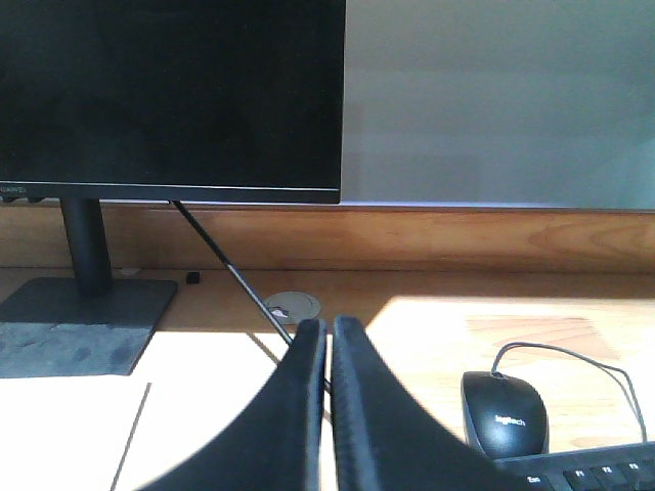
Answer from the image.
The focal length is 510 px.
### I need to know: is the spot at pixel (320, 216) nearer the camera than the spot at pixel (219, 448) is? Answer yes or no.
No

### I'm wondering how far the spot at pixel (530, 341) is from the spot at pixel (320, 216). Measure in metres.
Roughly 0.271 m in a straight line.

### Give the 3D distance separating the spot at pixel (397, 320) and the spot at pixel (180, 146). Measure in metres.
Roughly 0.280 m in a straight line.

### what depth is the spot at pixel (4, 50) at
Measure in metres.
About 0.396 m from the camera.

### How far into the scene is the spot at pixel (180, 146), counting from the camera, in metres?
The depth is 0.422 m.

### Find the depth of the spot at pixel (397, 320). Measure in metres.
Somewhere near 0.534 m.

### Estimate depth: the spot at pixel (530, 341). Measure in metres.
I'd say 0.508 m.

